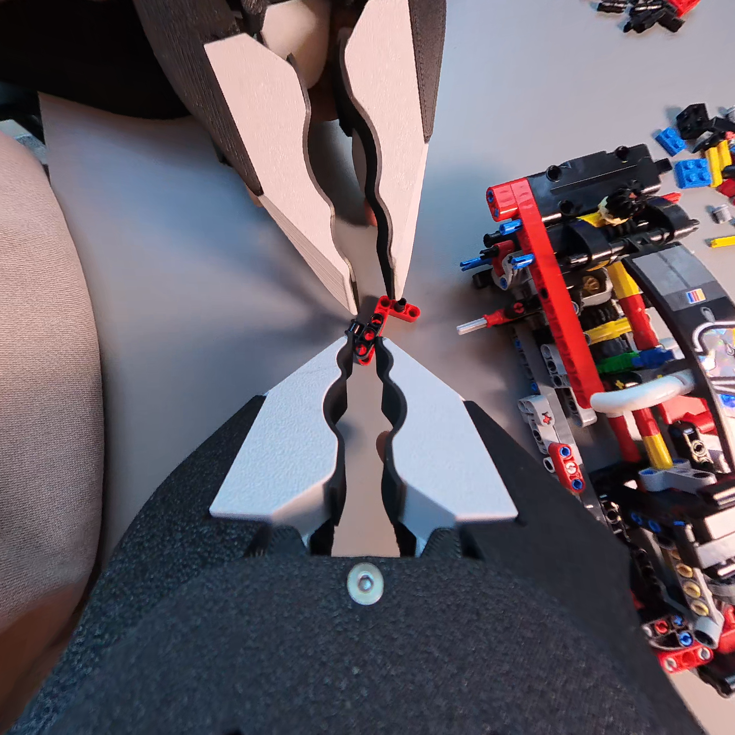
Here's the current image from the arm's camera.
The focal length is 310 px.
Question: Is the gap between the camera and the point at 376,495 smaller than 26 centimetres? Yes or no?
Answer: yes

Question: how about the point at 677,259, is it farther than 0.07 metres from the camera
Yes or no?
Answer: yes

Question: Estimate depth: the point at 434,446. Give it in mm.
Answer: About 79 millimetres.

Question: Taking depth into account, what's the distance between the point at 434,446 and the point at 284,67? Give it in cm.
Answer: My estimate is 13 centimetres.

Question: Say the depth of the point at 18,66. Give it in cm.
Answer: Depth: 17 centimetres.

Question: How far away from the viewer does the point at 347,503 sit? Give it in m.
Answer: Estimated at 0.16 metres.

